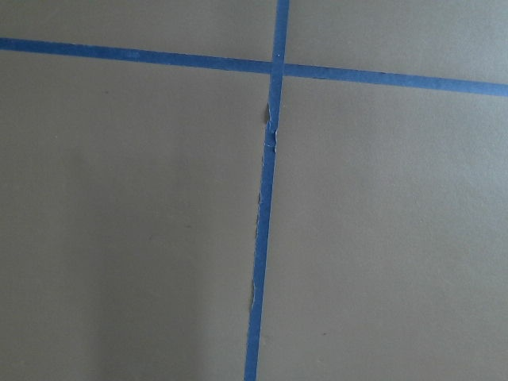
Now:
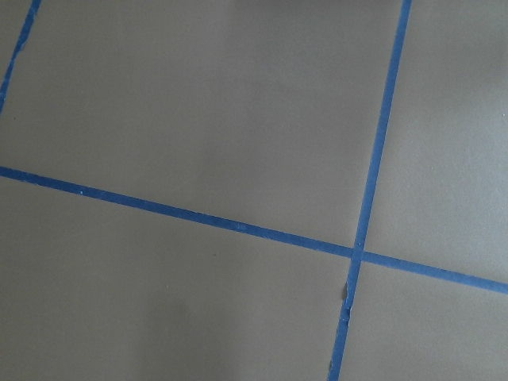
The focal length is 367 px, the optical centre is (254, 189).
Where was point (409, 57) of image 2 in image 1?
out of view
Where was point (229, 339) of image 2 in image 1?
[139, 186]
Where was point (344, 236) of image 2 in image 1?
[259, 49]
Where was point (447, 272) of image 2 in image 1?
[385, 75]
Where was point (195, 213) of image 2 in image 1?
[75, 45]
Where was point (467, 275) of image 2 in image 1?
[409, 75]
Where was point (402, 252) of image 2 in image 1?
[330, 59]
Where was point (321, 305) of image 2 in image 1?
[241, 133]
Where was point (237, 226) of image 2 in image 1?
[129, 54]
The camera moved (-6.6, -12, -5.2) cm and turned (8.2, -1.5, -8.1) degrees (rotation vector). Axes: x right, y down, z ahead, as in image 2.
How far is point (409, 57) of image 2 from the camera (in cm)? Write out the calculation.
Same point in image 1: out of view, so can't triangulate
Depth ≈ 40.2 cm
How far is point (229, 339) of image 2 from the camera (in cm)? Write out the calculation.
Same point in image 1: (139, 186)
Lens distortion: small
With the camera's turn undone = (139, 186) rotated by (-8.2, 1.5, 8.1) degrees = (147, 223)
Disparity in y = 223 − 339 = -116 px
Pixels from centre = 223 − 189 = 34 px
Depth = (focal length × move down − pixels from centre × move ahead) ÷ disparity = (367 × (-12) − 34 × (-5.2)) ÷ (-116) = (-4404 − (-176.8)) ÷ (-116) = -4227.2 ÷ (-116) = 36.4 cm
